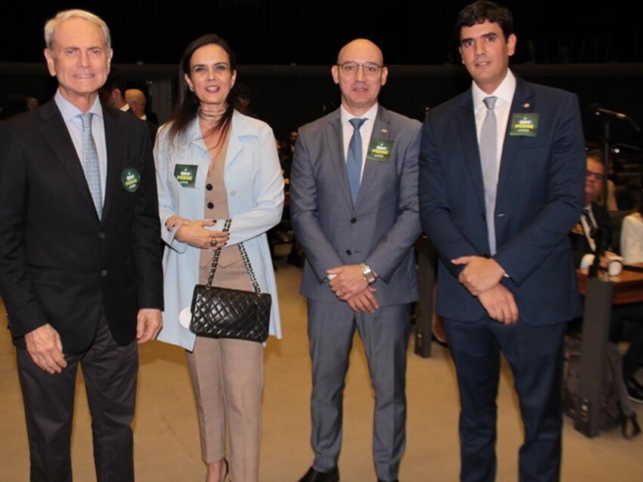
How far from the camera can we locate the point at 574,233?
15.5 feet

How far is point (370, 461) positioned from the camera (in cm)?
346

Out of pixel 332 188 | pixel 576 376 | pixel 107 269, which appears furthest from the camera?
pixel 576 376

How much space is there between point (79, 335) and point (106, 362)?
0.53 feet

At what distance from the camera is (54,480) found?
2.43 m

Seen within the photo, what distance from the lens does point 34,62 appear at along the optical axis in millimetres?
13244

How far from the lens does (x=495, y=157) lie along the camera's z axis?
2.59 metres

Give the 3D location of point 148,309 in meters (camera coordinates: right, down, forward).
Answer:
(-0.57, 0.23, 2.55)

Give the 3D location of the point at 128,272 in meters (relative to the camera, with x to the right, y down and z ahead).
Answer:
(-0.62, 0.10, 2.48)

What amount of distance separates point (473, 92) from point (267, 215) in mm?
847

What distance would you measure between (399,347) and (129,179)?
1.23 m

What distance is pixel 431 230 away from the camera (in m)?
2.70

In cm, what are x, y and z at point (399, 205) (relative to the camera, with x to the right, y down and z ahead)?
(30, -14, 297)

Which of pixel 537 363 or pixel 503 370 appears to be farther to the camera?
pixel 503 370

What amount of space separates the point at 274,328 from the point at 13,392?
2.03m

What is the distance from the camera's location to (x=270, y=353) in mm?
4864

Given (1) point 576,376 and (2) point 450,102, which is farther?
(1) point 576,376

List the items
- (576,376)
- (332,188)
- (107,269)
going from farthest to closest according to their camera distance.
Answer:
(576,376) → (332,188) → (107,269)

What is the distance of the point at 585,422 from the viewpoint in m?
3.72

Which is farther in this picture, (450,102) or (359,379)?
(359,379)

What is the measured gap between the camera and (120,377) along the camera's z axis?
2515mm

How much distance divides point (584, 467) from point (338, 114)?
188 cm

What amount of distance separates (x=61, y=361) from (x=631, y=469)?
8.10 ft
